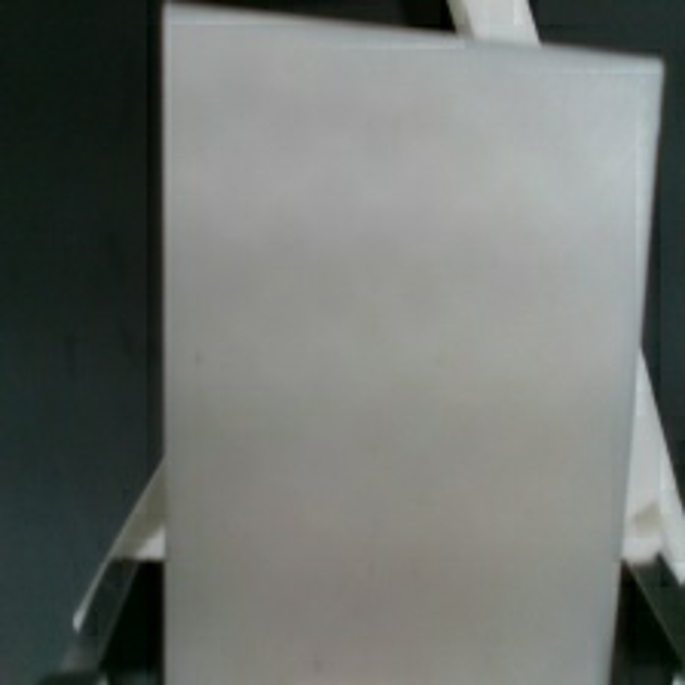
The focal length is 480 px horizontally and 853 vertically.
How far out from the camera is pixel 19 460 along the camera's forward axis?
0.832ft

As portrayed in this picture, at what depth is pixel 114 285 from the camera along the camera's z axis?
0.781ft

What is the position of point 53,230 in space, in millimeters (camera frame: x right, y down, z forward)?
(-143, -29, 236)

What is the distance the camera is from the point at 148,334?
240 millimetres

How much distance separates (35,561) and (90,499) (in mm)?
40

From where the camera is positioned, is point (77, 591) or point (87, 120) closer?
point (87, 120)

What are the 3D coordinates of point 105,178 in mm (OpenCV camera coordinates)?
(-115, -42, 231)

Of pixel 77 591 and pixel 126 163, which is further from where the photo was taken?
pixel 77 591

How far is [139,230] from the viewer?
233 mm

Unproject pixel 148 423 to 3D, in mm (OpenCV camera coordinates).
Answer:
(-101, 25, 247)

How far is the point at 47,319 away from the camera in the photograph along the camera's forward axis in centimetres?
24.2

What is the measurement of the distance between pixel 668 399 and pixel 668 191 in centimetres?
5.5

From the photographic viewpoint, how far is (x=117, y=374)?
244mm

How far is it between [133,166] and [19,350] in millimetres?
83

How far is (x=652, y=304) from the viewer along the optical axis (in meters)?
0.225

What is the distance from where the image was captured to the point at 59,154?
23.1 centimetres

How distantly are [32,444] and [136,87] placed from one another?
12.0 cm

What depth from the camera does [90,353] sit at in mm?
243

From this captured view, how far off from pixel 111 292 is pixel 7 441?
7.7 centimetres

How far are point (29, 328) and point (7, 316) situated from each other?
11mm
